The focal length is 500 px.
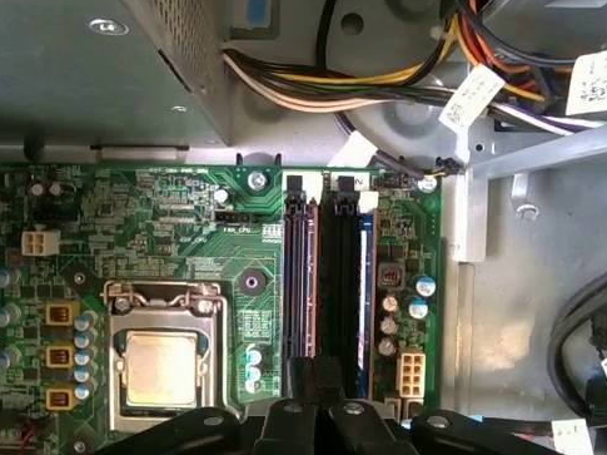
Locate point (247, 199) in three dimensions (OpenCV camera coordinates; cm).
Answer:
(-2.4, -1.2, 21.2)

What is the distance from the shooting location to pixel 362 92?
0.211 meters

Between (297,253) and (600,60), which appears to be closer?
(600,60)

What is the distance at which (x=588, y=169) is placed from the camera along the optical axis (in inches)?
9.24

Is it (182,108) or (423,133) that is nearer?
(182,108)

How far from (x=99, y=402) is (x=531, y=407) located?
0.646 ft

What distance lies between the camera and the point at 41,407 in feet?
0.686

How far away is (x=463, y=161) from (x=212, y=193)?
11.1 cm

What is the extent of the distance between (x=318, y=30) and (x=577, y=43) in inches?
4.03

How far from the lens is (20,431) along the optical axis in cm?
20.8

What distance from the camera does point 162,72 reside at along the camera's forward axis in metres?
0.107

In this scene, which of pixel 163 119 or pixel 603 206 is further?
pixel 603 206

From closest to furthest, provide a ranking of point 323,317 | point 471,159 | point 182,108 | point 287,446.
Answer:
1. point 287,446
2. point 182,108
3. point 323,317
4. point 471,159

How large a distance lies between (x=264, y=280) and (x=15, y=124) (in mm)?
112

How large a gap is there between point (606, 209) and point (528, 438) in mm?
110

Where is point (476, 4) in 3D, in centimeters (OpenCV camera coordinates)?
(5.8, -7.5, 17.1)

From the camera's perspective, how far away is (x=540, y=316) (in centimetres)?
23.5

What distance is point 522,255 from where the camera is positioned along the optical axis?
234mm

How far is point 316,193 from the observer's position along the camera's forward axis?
0.198 metres

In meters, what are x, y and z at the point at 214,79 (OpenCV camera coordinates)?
(-0.031, -0.052, 0.174)

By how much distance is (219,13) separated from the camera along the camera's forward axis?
18.2 cm

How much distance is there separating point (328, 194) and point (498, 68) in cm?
7.9

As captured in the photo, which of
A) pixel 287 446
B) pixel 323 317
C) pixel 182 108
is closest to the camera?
pixel 287 446
